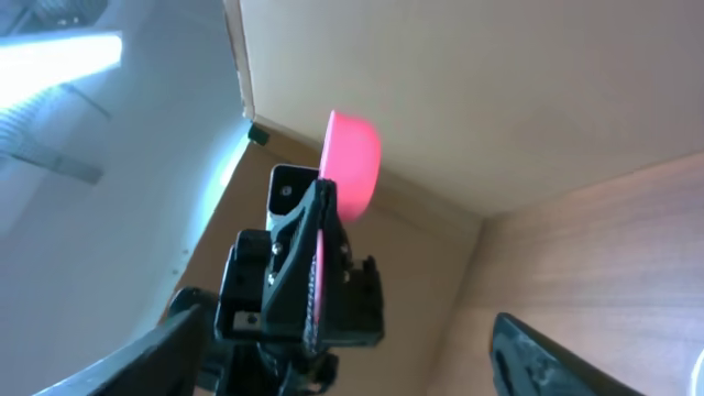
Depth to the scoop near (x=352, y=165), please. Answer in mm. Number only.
185
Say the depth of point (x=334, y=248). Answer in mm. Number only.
176
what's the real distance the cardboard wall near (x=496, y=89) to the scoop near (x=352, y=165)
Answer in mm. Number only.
469
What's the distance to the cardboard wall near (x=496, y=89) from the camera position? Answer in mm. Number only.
562
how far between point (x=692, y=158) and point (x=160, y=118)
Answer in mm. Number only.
2327
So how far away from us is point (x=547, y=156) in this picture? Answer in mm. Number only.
669
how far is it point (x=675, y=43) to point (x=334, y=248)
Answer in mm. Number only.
467
